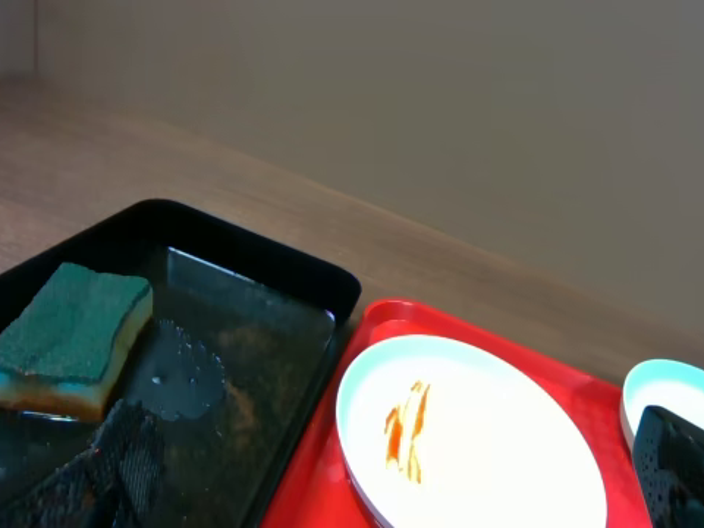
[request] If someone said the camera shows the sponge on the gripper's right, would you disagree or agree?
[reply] disagree
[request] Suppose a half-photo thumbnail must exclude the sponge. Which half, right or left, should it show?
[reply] right
